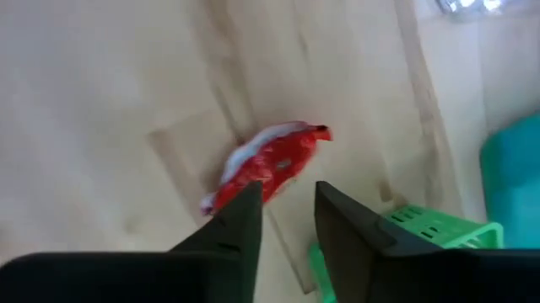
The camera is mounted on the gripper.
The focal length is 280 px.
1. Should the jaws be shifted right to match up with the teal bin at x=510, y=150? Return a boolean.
True
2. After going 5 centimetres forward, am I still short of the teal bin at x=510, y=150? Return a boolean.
True
